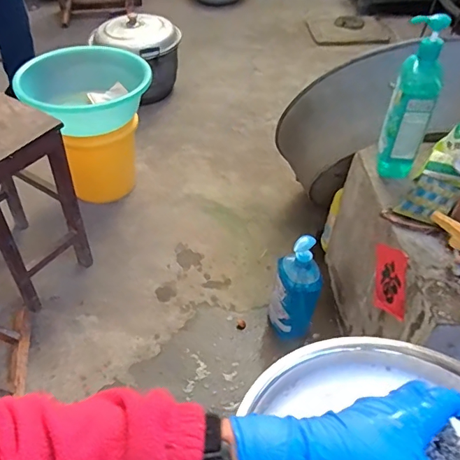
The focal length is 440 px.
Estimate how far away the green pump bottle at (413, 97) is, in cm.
80.5
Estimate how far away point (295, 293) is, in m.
0.950
